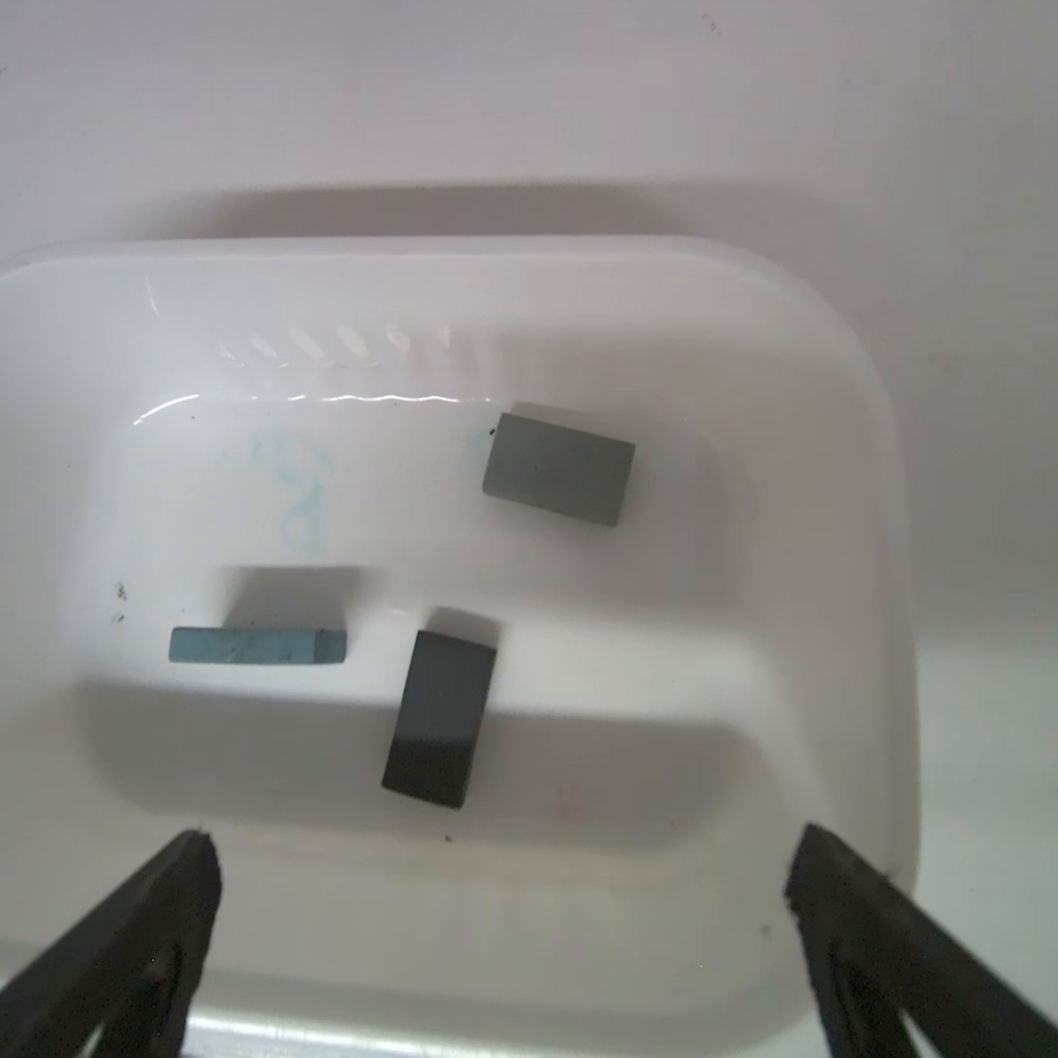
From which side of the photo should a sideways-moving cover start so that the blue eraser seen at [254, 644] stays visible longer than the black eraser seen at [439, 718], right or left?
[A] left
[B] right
B
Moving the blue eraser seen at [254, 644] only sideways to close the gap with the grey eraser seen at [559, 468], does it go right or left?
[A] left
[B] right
B
